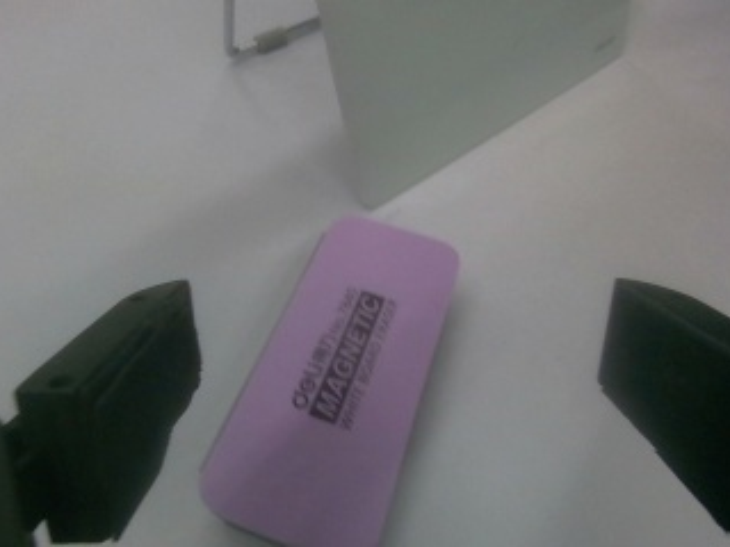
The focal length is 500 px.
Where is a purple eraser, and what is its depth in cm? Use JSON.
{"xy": [302, 463], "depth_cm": 13.8}
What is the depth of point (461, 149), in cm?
24.9
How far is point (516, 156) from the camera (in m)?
0.25
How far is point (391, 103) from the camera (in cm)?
20.7
